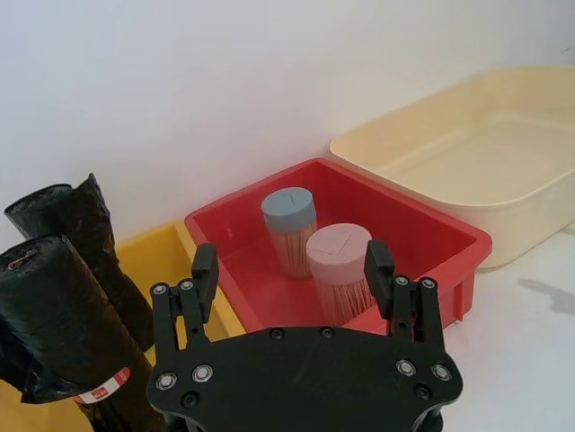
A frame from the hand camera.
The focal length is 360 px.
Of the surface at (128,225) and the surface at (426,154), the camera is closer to the surface at (128,225).
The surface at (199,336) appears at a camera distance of 13.7 centimeters.
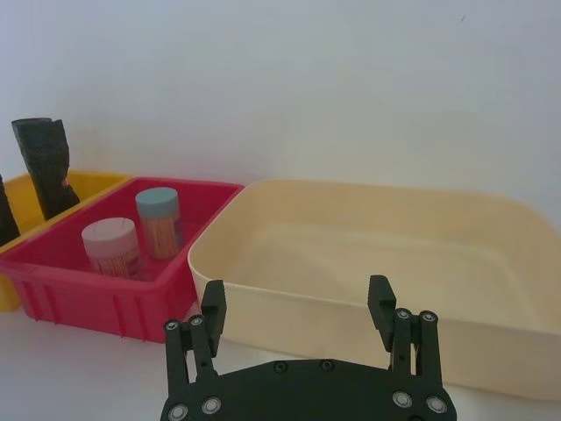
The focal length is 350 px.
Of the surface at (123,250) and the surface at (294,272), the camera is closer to the surface at (123,250).
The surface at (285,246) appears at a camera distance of 46.7 centimeters.
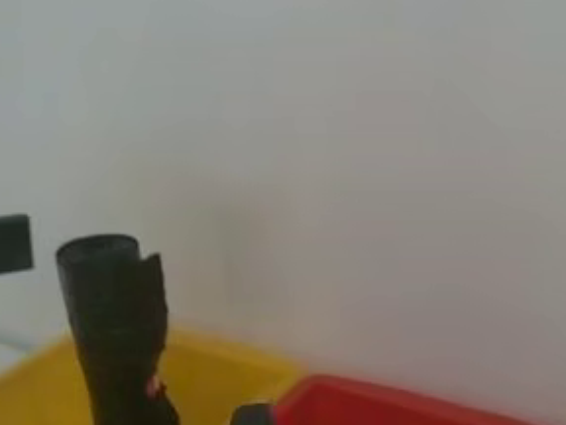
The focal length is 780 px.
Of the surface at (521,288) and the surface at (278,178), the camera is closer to the surface at (521,288).
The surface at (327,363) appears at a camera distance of 53.7 centimeters.
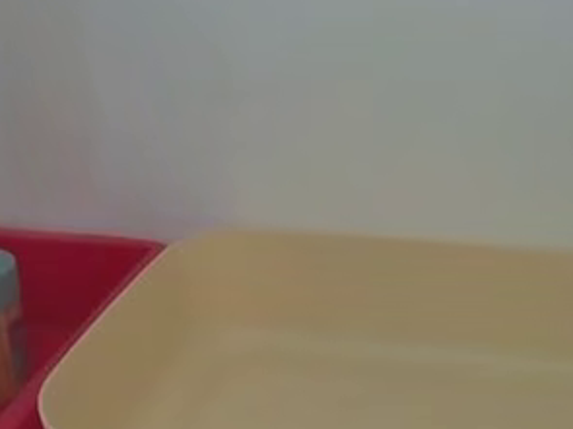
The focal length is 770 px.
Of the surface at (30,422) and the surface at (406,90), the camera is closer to the surface at (30,422).
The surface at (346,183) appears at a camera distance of 50.0 centimeters.
